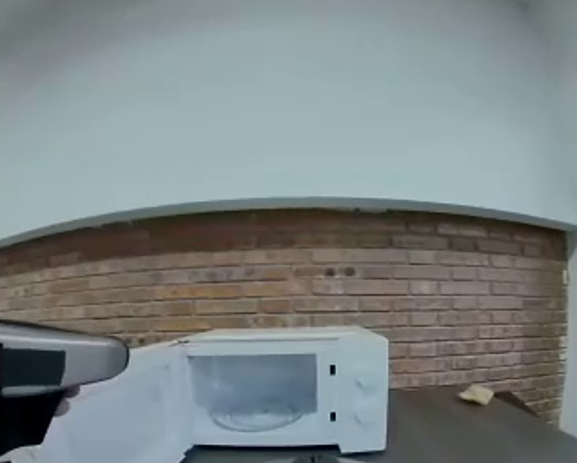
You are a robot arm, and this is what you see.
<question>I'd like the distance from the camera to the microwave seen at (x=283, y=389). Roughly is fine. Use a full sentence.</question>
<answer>The scene depth at the microwave seen at (x=283, y=389) is 64 centimeters.</answer>
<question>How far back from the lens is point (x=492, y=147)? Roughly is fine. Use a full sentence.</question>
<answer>The camera's distance to point (x=492, y=147) comes out to 92 centimeters.</answer>
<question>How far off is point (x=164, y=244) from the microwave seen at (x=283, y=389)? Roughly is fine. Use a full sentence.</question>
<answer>In the real scene, the microwave seen at (x=283, y=389) and point (x=164, y=244) are separated by 70 centimeters, point to point.</answer>
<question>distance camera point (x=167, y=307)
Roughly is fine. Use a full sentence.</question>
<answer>From the lens, point (x=167, y=307) is about 95 centimeters away.</answer>
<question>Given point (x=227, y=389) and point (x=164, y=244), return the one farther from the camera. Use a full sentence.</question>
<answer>Of point (x=227, y=389) and point (x=164, y=244), the camera is farther from point (x=164, y=244).</answer>
